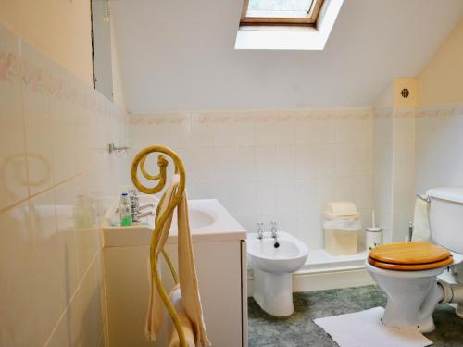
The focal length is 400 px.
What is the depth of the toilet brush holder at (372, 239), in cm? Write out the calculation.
Opposite edges: (369, 227), (369, 249)
Physical span: about 18.1 cm
Apparent span = 249 - 227 = 22 px
Distance from the camera = focal length * physical span / apparent span = 400 * 18.1 / 22 = 329.1 cm
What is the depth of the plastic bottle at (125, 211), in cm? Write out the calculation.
Opposite edges: (124, 192), (126, 226)
Physical span: about 13.9 cm
Apparent span = sqrt((126 - 124)^2 + (226 - 192)^2) = 34 px
Distance from the camera = focal length * physical span / apparent span = 400 * 13.9 / 34 = 163.5 cm
